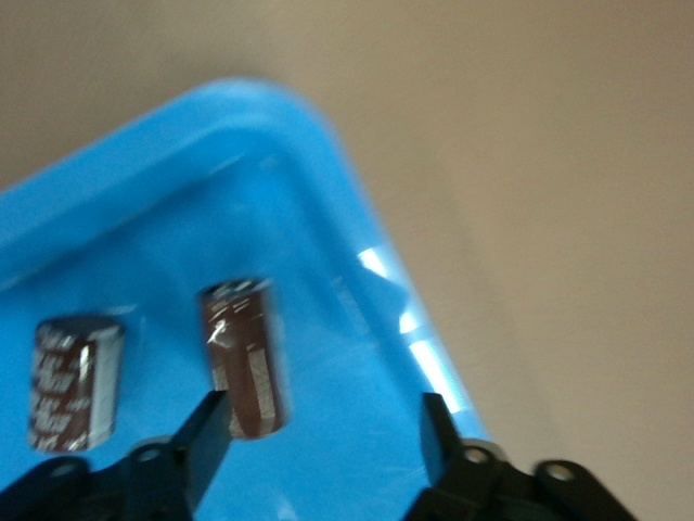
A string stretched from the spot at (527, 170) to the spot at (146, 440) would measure 213 millimetres.
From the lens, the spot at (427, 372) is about 170 millimetres away.
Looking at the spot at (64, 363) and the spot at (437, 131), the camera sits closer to the spot at (64, 363).
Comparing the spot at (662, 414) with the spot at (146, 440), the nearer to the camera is the spot at (146, 440).
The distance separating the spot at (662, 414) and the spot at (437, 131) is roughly 207 millimetres.
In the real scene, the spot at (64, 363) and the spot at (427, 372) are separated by 135 millimetres, point to point.
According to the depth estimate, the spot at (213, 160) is 157 millimetres from the camera.
